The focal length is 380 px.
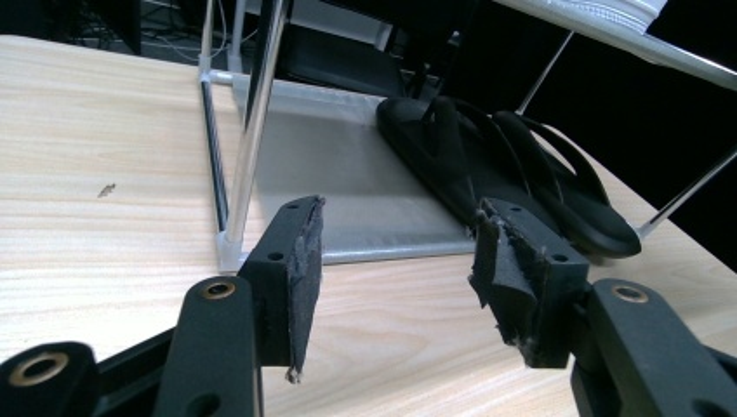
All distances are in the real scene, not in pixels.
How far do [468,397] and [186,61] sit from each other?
186.8cm

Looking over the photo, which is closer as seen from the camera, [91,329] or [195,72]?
[91,329]

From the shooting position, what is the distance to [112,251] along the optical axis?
8.63 inches

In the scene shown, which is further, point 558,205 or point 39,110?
point 558,205

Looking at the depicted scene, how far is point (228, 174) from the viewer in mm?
297

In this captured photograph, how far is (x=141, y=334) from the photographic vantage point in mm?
191

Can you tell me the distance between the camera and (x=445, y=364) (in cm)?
23.7

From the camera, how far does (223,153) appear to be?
1.037ft

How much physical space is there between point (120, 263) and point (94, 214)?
0.144 feet

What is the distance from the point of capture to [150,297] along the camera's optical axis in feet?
0.677

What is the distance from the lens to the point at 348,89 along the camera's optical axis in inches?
43.83

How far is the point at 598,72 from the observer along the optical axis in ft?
3.865

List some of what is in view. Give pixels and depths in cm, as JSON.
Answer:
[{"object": "sandals", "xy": [511, 174], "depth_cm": 38.6}]

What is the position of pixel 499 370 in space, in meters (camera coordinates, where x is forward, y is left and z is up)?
(0.247, -0.086, -0.107)

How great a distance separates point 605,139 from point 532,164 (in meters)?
0.961

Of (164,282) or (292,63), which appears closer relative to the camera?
(164,282)

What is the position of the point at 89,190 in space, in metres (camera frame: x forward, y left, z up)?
(0.247, 0.184, 0.012)

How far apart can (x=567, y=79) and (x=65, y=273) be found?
144.5cm
